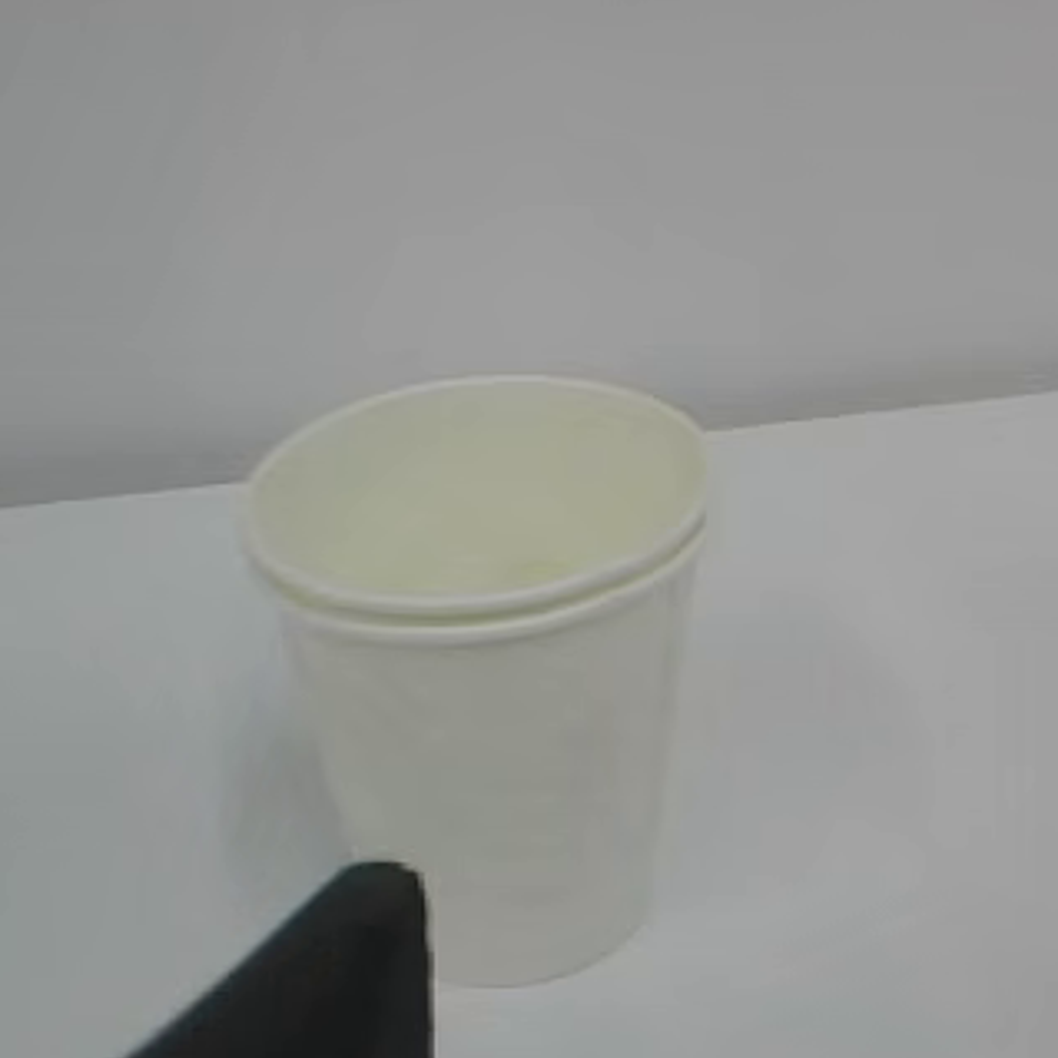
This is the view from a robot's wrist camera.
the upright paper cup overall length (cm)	10.7
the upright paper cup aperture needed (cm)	6.0
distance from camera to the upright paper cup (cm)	24.3
